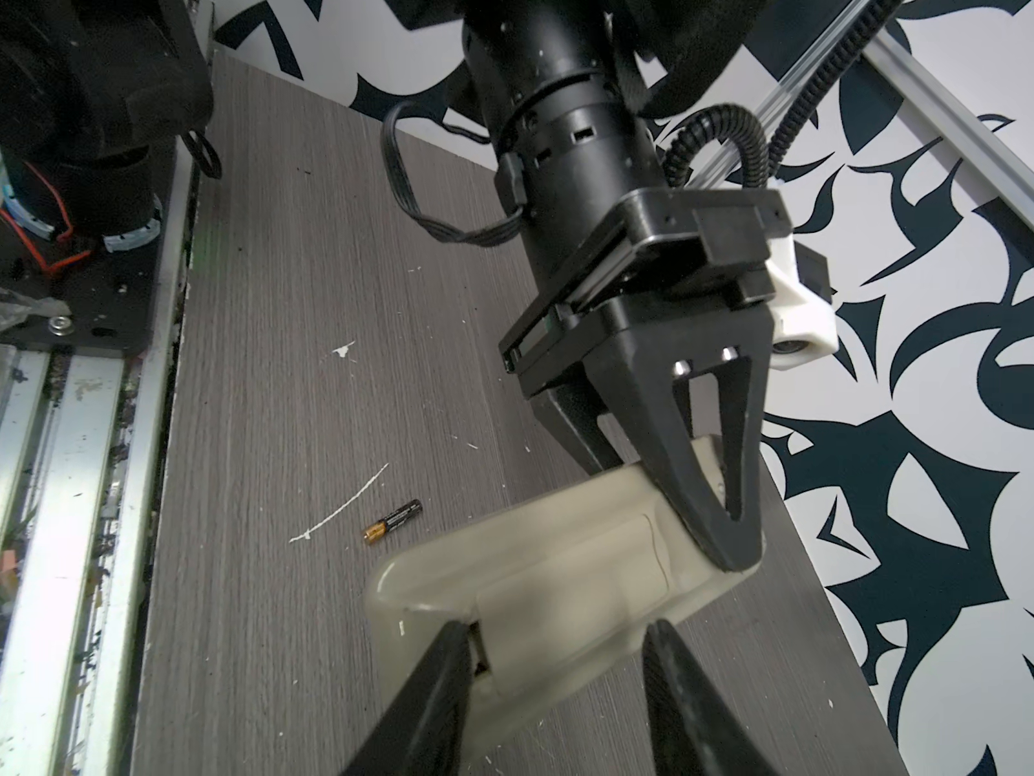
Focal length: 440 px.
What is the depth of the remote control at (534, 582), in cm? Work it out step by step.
True size ≈ 4.9 cm
Edges: (490, 516), (597, 676)
Size in pixels = √((597 − 490)² + (676 − 516)²) = 192 px
Distance from the camera = focal length × true size ÷ size in pixels = 440 × 4.9 ÷ 192 = 11.2 cm
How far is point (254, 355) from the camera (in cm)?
31.5
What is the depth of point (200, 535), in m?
0.25
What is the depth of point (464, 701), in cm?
6.9
